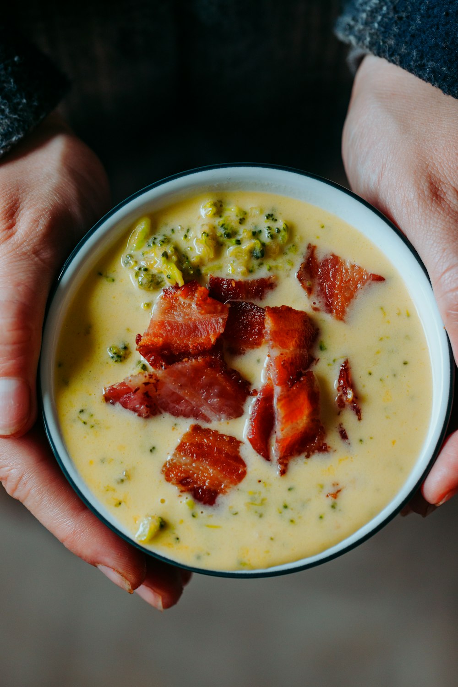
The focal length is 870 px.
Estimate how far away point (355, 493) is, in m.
0.30
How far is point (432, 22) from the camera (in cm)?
32.5
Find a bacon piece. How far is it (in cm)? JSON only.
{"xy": [297, 420], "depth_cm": 29.6}
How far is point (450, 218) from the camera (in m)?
0.31
